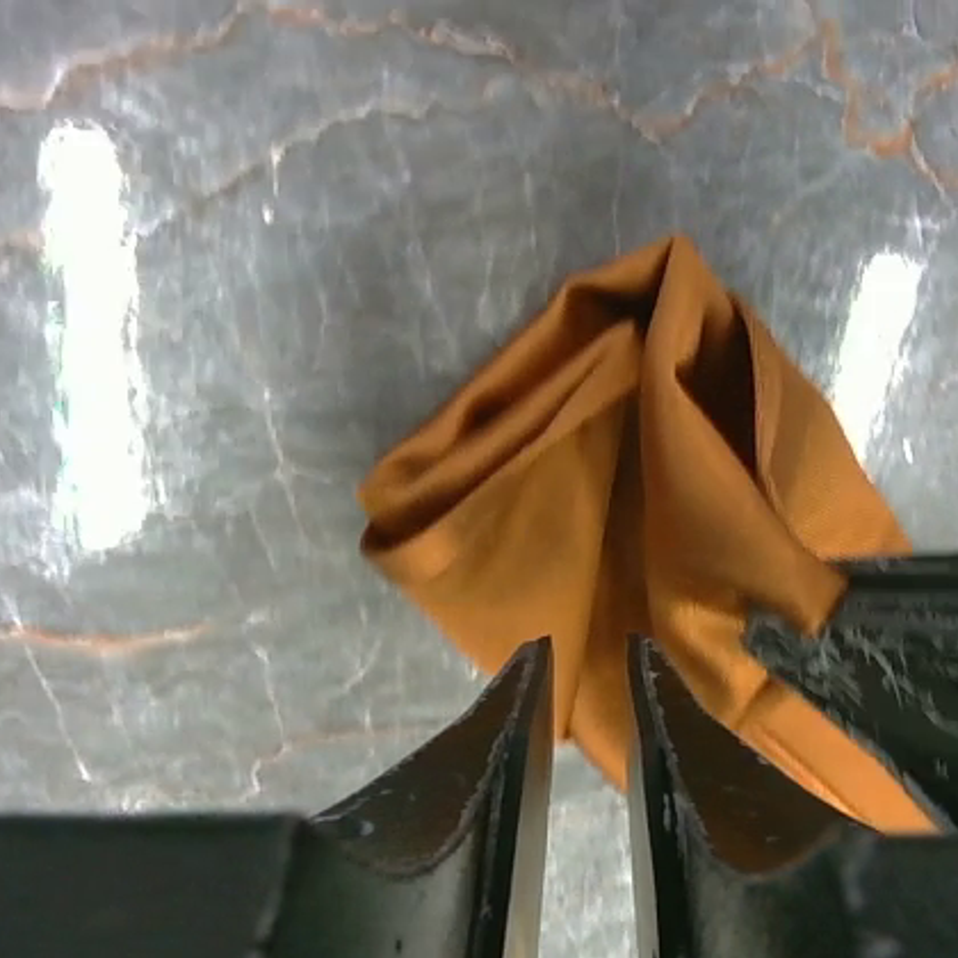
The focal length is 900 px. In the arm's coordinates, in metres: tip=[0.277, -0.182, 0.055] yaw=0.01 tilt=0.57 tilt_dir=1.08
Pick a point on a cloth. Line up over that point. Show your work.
Cloth: at (662, 530)
Spot straight below the gripper: (540, 585)
Error right in the picture ≈ 0.014 m
Error up in the picture ≈ 0.022 m
Picture right, in the arm's axes = (cos(yaw), sin(yaw)) = (cos(0.01), sin(0.01)) = (1.000, 0.010)
Picture up, in the arm's axes = (-sin(yaw), cos(yaw)) = (-0.010, 1.000)
Move = error right · picture right + error up · picture up = 0.014 · (1.000, 0.010) + 0.022 · (-0.010, 1.000) = (0.014, 0.022) m
Goal = tip + move = (0.277, -0.182) + (0.014, 0.022) = (0.291, -0.160) m
Distance to move = √(0.014² + 0.022²) = 0.026 m
Lined up before the move (within 0.02 m)? 0.026 ≥ 0.02, so no
